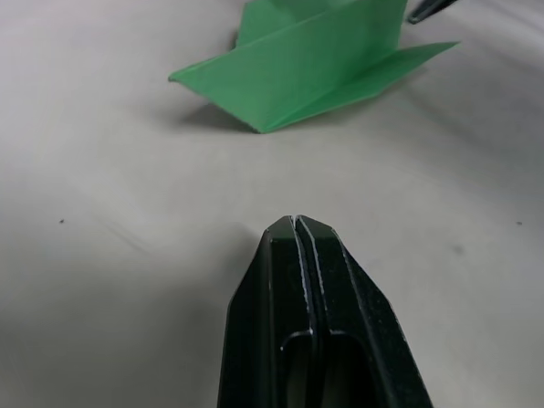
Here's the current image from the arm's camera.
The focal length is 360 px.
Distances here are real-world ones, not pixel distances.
> Find the distance between the point at (x=127, y=287) and the point at (x=151, y=208). Roughly is fine. Reply in plain English.
Measured in 3D, the distance from the point at (x=127, y=287) to the point at (x=151, y=208) is 3 centimetres.
> What's the distance from my viewpoint to the point at (x=127, y=287)? Roughly is fine. Reply in plain English.
The picture puts the point at (x=127, y=287) at a depth of 11 centimetres.
> For the point at (x=307, y=120) and the point at (x=204, y=249), which is farther from the camera? Reply in plain English.
Ranking the point at (x=307, y=120) and the point at (x=204, y=249) by depth, the farther comes out as the point at (x=307, y=120).
> Looking at this photo, what's the depth of the point at (x=321, y=315)? Roughly is fine. Reply in plain English.
The point at (x=321, y=315) has a depth from the camera of 6 centimetres.
> Report the depth value at the point at (x=151, y=208). Roughly is fine. Reply in plain English.
The camera is separated from the point at (x=151, y=208) by 13 centimetres.
> Let me know the depth of the point at (x=170, y=265). Roughly is fine. Reply in plain English.
The point at (x=170, y=265) lies at roughly 12 centimetres from the camera.
